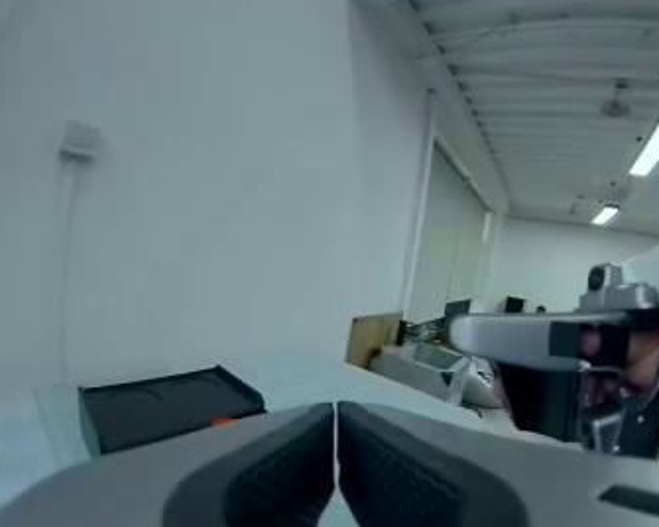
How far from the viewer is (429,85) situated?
1.950 meters

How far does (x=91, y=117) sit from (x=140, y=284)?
17.83 inches

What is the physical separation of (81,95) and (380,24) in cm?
156.8

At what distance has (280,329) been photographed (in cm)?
119.6

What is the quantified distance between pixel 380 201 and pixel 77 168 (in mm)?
1416

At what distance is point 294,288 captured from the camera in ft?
4.025

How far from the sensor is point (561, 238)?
436.4cm

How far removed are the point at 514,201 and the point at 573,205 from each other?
3.448ft

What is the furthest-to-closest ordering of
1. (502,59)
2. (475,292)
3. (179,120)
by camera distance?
(475,292), (502,59), (179,120)

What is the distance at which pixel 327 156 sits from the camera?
1254 mm

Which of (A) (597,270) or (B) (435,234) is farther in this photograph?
(B) (435,234)

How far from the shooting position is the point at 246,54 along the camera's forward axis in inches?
33.87

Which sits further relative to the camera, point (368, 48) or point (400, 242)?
point (400, 242)

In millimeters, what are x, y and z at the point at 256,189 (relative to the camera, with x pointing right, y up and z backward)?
(-254, 257, -1005)

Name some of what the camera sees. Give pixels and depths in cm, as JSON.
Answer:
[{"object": "box", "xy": [164, 404], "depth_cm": 37.2}]

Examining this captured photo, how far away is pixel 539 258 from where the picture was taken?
4516 millimetres

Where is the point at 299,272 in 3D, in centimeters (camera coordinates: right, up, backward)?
(-12.4, -3.7, -124.1)

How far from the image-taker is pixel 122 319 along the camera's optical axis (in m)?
0.718
